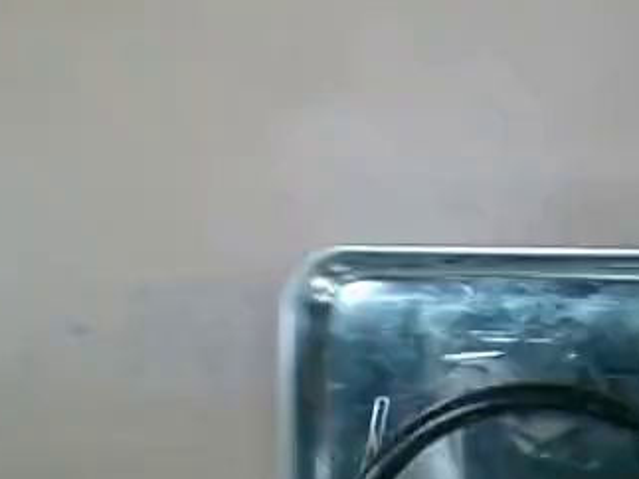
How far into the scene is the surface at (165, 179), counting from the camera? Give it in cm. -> 37.1 cm
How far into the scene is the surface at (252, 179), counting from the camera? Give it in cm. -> 35.5 cm
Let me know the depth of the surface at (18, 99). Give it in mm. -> 401 mm
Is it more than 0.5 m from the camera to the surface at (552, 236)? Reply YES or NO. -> NO
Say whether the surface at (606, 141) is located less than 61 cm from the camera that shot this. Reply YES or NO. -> YES
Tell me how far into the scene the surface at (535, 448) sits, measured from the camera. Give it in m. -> 0.305 m
